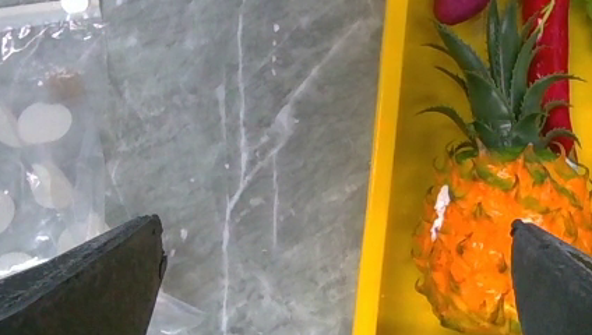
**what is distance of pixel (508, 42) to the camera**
About 0.340 m.

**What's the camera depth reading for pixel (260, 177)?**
About 0.385 m.

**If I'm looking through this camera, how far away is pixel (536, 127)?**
About 0.325 m.

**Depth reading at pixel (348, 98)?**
About 0.391 m.

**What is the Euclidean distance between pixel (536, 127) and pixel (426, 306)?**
About 0.130 m.

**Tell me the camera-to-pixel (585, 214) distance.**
About 0.295 m.

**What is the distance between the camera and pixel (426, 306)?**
About 0.372 m.

